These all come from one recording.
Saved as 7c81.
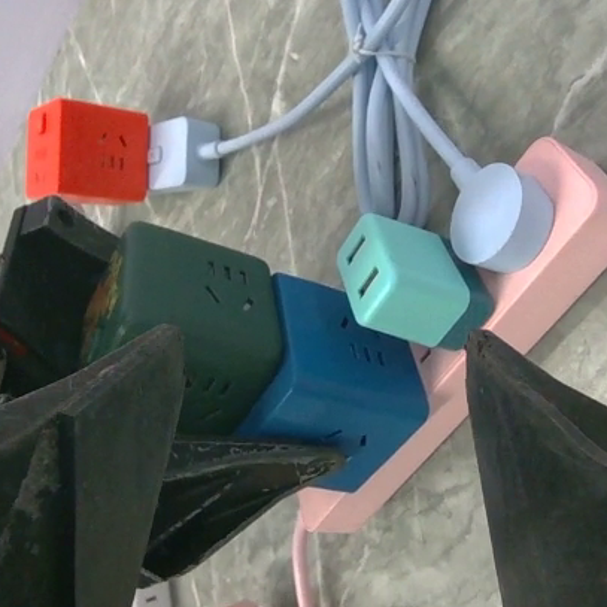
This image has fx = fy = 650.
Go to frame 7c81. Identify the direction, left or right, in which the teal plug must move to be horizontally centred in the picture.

Left.

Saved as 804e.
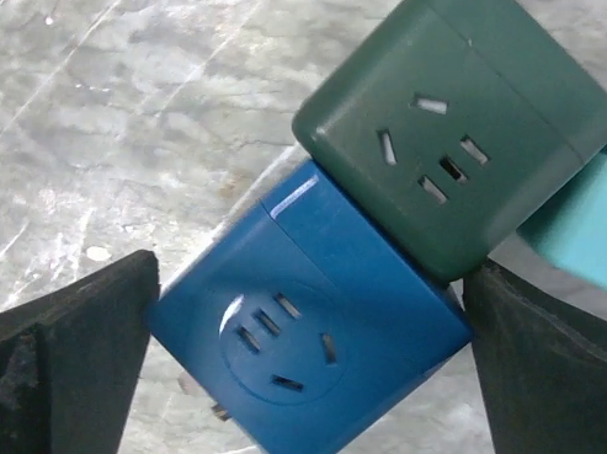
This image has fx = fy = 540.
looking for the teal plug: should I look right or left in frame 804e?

Right.

